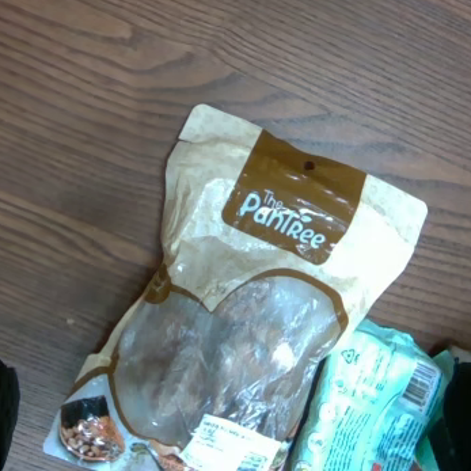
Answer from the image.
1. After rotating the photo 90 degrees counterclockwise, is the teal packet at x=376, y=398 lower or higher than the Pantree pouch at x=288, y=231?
higher
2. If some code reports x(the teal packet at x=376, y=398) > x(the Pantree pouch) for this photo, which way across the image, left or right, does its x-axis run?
right
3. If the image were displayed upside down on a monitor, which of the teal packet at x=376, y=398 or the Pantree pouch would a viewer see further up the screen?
the teal packet
